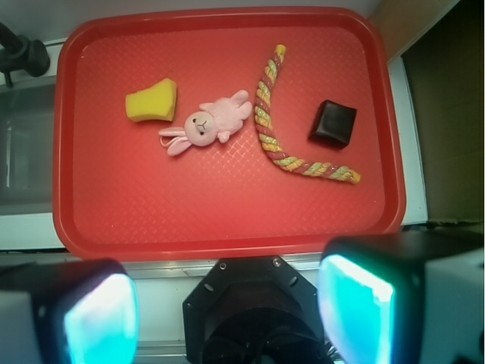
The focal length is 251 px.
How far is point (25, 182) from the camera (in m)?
0.32
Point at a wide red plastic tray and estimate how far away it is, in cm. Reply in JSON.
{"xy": [84, 219], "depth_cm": 30.3}
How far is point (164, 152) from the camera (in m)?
0.31
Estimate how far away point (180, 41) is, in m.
0.33
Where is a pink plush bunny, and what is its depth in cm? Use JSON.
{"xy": [209, 126], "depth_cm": 29.8}
